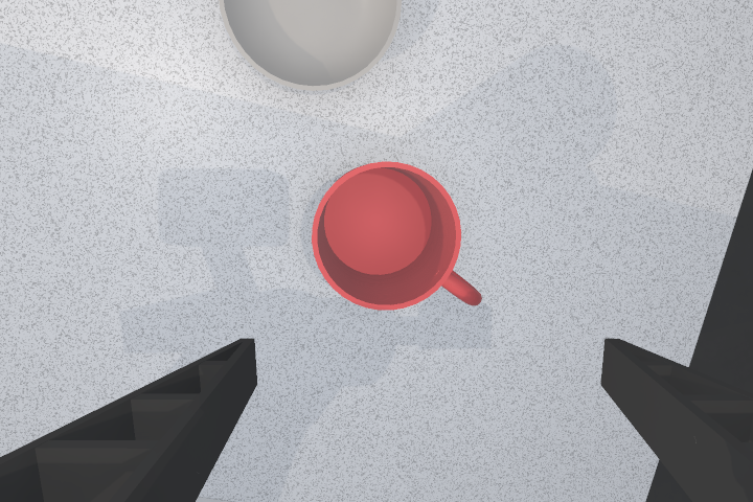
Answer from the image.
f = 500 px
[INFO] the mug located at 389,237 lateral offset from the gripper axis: left 0.6 inches
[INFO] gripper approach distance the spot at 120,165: 8.0 inches
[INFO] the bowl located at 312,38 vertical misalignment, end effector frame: up 5.2 inches
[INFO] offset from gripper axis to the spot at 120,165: left 7.8 inches, up 1.9 inches
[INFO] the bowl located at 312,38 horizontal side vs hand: left
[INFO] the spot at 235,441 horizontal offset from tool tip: left 5.1 inches
